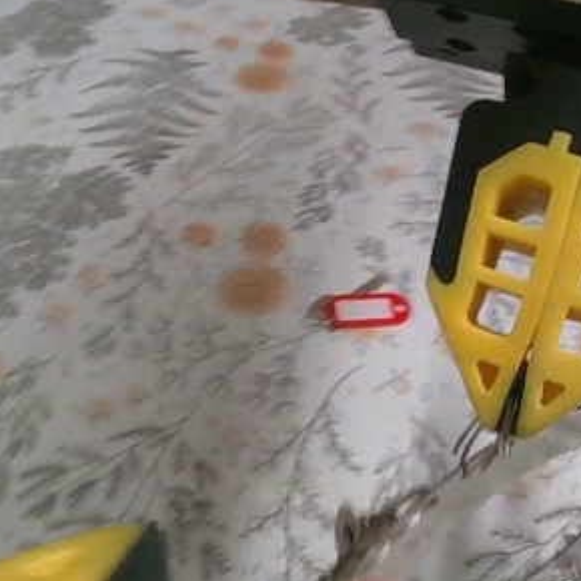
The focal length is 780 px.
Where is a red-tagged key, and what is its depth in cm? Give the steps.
Position in the image: (381, 309)
Endpoints: (325, 310), (409, 310)
Size in pixels = 409 - 325 = 84 px
True size ≈ 4.7 cm
Distance from the camera = focal length × true size / size in pixels = 780 × 4.7 / 84 = 43.6 cm
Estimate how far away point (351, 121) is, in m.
0.56
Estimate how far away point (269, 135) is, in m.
0.54
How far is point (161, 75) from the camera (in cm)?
58.3
